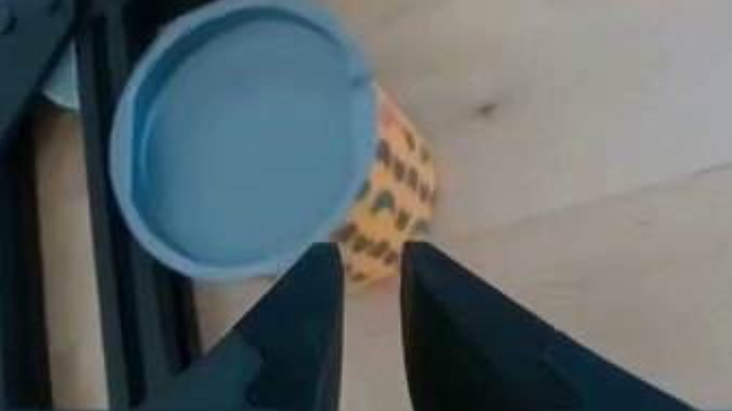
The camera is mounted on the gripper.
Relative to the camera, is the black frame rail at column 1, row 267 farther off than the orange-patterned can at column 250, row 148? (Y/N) Y.
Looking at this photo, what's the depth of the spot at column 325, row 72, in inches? ~5.9 inches.
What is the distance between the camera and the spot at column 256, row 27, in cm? ~15.7 centimeters.
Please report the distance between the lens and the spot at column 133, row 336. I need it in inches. ~7.7 inches.
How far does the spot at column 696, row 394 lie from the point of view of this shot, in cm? ~16.7 centimeters.
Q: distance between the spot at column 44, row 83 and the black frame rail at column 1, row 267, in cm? ~6.1 centimeters.
